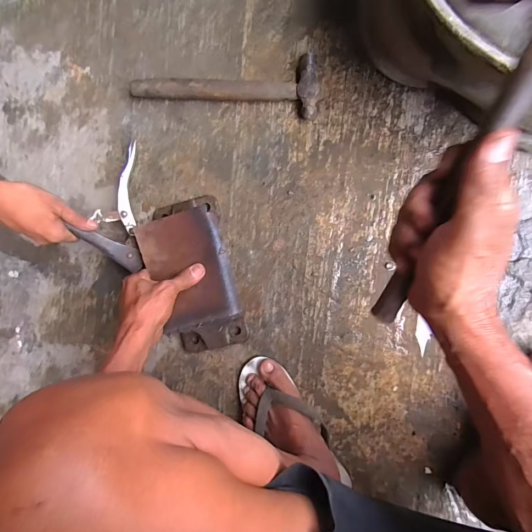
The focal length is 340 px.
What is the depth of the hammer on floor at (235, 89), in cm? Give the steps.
Endpoints: (129, 86), (318, 86)
Actual size: about 29.0 cm
Size in pixels = 318 - 129 = 189 px
Distance = focal length * actual size / size in pixels = 340 * 29.0 / 189 = 52.2 cm
